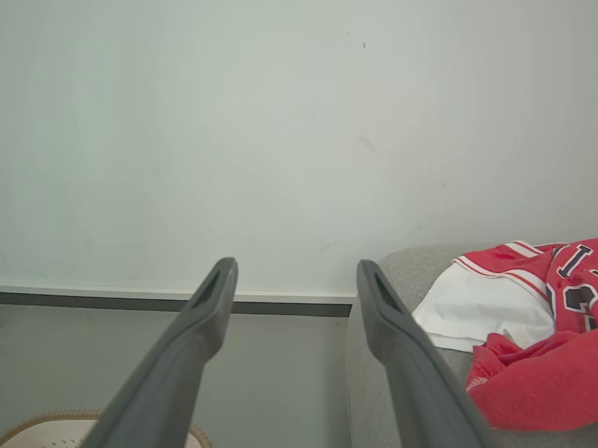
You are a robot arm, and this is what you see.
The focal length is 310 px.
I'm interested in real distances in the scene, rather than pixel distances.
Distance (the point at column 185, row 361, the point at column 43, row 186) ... 80.2 centimetres.
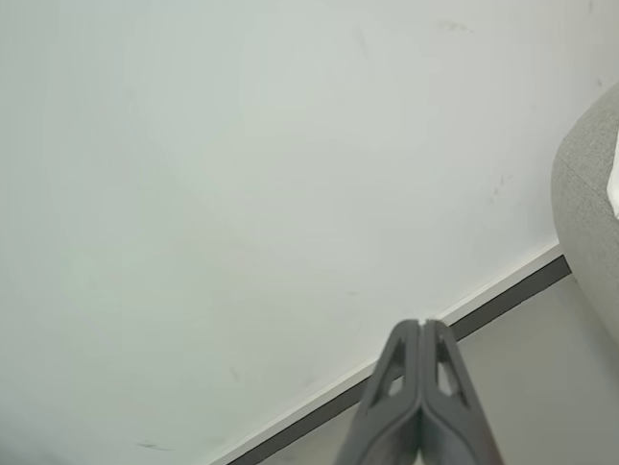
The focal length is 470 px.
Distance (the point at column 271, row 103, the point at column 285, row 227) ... 17.5 centimetres.
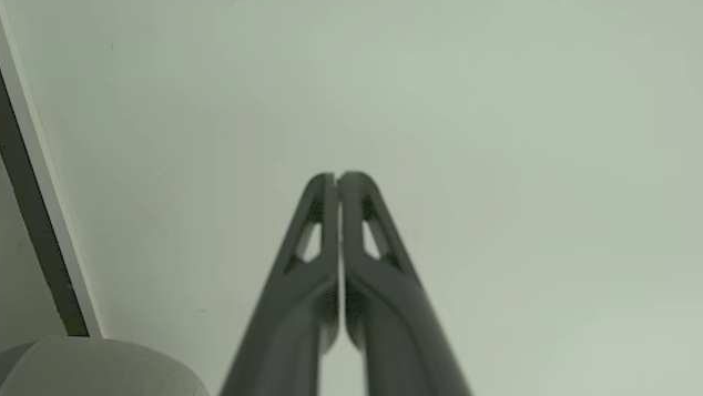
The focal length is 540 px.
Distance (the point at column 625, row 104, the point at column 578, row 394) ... 60.3 centimetres.
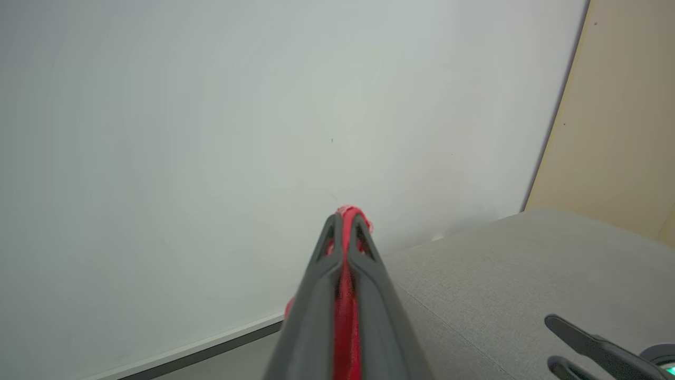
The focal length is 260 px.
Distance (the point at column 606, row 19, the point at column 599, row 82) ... 26.2 centimetres.
